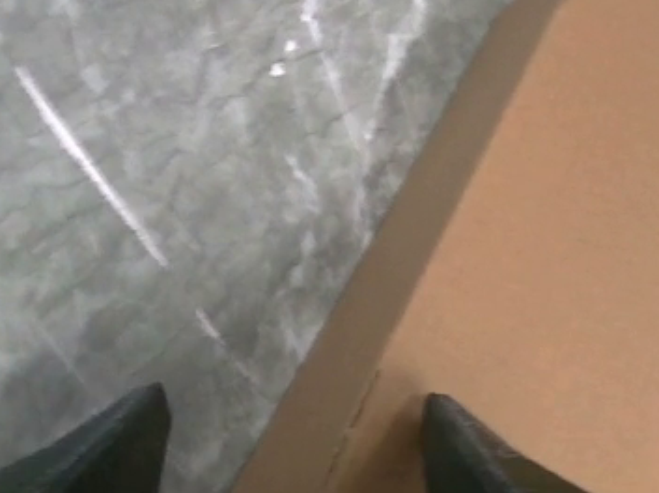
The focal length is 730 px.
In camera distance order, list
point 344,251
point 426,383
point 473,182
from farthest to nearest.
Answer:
point 344,251
point 473,182
point 426,383

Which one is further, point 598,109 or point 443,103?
point 443,103

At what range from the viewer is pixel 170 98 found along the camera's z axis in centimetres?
21.2

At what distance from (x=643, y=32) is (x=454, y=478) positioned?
16.7 centimetres

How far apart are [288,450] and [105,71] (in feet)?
0.375

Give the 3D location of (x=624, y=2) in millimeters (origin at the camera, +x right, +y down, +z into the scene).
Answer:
(87, -72, 224)

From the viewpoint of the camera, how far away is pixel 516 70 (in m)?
0.210

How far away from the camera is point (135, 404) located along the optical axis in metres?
0.130

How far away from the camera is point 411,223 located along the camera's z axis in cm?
20.1

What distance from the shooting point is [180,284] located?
19.7cm

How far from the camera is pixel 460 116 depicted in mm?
231

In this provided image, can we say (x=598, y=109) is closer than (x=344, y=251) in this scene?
Yes

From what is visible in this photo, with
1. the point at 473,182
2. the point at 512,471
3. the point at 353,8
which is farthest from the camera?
the point at 353,8

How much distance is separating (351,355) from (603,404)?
0.203ft

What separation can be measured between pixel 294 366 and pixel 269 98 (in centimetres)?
8.2

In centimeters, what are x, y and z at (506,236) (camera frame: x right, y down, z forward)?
(4.3, -0.2, 17.8)

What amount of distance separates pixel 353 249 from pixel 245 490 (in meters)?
0.083

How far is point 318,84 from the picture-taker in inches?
9.40

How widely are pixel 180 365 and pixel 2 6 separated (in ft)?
0.342

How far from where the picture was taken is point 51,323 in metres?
0.178

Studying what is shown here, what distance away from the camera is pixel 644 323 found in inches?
7.36

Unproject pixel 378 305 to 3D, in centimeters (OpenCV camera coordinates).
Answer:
(1.2, 1.5, 18.0)

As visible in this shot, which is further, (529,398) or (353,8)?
(353,8)
